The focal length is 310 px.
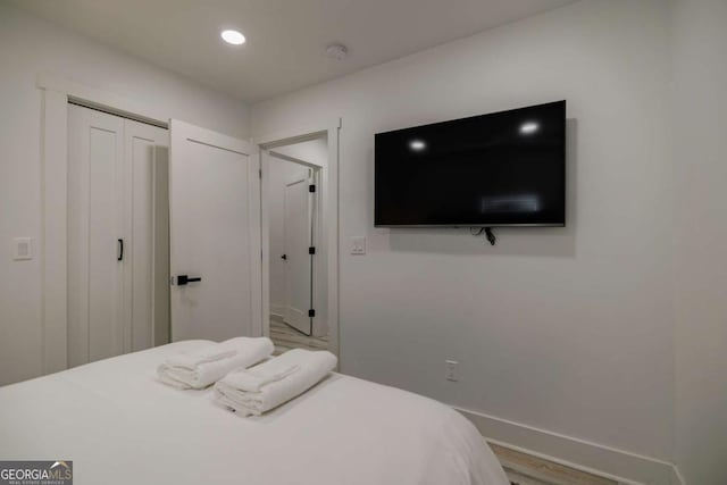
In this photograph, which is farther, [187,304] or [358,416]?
[187,304]

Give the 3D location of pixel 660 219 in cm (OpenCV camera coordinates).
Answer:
(147, -11, 156)

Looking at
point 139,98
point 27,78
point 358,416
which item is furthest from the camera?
point 139,98

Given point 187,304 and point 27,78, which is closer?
point 27,78

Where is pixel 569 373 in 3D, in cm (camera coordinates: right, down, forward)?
(115, 73, 175)

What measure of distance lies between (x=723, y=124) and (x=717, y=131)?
0.14 feet

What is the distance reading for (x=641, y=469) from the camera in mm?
1583

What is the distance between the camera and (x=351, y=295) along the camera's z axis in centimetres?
250

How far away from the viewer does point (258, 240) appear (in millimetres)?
3059

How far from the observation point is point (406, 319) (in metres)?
2.25

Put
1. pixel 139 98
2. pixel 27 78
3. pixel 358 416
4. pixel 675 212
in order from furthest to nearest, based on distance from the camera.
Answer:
pixel 139 98, pixel 27 78, pixel 675 212, pixel 358 416

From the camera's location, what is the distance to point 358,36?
2.04 metres

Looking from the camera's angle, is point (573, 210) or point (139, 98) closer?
point (573, 210)

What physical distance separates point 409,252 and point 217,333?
5.74ft

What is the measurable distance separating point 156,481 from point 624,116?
2.38 meters

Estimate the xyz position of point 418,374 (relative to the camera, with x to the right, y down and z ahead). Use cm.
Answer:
(38, 92, 219)

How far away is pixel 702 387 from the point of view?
1.26 m

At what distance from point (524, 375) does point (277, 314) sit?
383 cm

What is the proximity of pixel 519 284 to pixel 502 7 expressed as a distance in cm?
158

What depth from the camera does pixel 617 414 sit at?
1643mm

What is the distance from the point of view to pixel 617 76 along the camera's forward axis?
165cm

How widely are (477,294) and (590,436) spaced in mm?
924

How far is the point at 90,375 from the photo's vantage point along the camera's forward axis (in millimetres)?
1314
